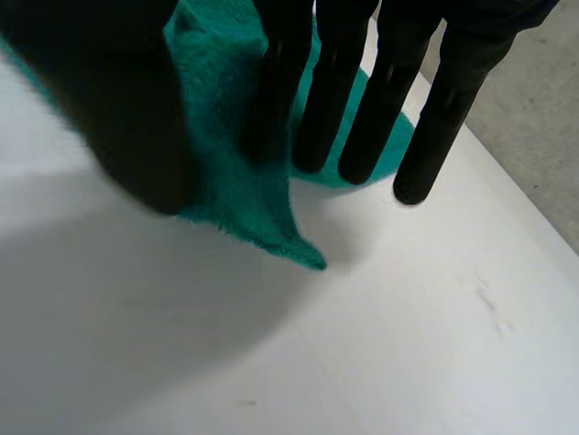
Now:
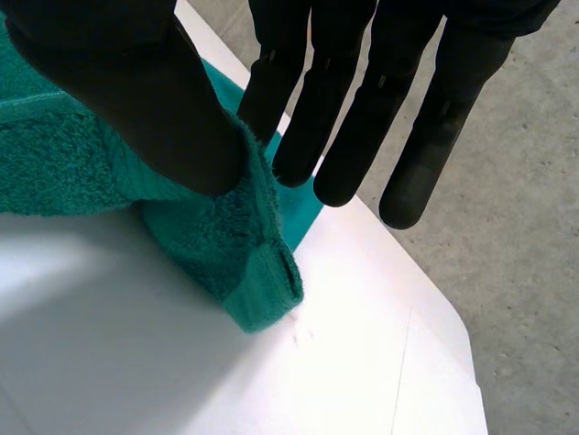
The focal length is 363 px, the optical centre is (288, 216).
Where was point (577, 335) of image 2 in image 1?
out of view
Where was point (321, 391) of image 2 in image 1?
[529, 389]
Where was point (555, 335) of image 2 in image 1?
out of view
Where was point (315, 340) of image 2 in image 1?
[514, 334]
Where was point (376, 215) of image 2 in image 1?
[538, 206]
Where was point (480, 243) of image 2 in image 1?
out of view
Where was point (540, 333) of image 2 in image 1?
out of view
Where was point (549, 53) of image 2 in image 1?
out of view
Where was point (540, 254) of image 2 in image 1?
out of view
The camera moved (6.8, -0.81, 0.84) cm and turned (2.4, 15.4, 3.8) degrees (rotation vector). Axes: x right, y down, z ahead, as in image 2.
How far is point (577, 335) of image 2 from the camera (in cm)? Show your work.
Same point in image 1: out of view, so can't triangulate
Depth by eye ≈ 53.3 cm
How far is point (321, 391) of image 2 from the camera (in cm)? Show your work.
Same point in image 1: (529, 389)
Lens distortion: small
Corrected for the turn = (529, 389) rotated by (-2.4, -15.4, -3.8) degrees = (420, 373)
Disparity in x = 420 − 321 = 99 px
Pixels from centre = 420 − 288 = 132 px
Depth = (focal length × move right − pixels from centre × move ahead) / disparity = (363 × 6.8 − 132 × 0.84) / 99 = (2468.4 − 110.88) / 99 = 2357.52 / 99 = 23.8 cm
